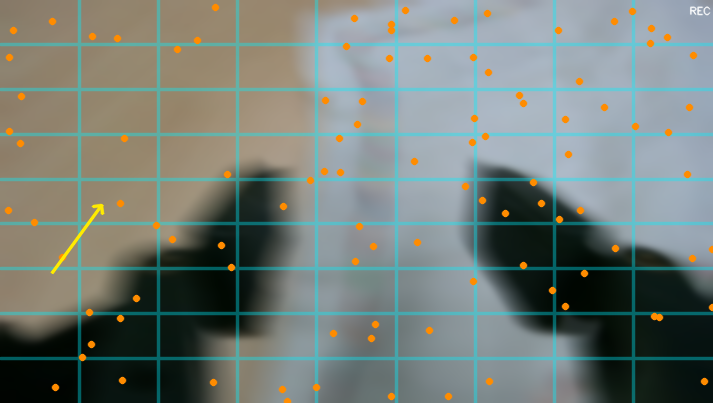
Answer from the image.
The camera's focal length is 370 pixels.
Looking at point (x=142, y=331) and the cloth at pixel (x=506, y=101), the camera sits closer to point (x=142, y=331).
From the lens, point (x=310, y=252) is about six inches away.
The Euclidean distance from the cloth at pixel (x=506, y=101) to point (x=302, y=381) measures seven inches.
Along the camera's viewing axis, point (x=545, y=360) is five inches out.
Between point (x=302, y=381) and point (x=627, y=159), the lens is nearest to point (x=302, y=381).
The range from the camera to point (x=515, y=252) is three inches.
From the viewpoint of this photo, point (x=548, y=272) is three inches away.
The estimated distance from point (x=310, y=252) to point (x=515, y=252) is four inches.
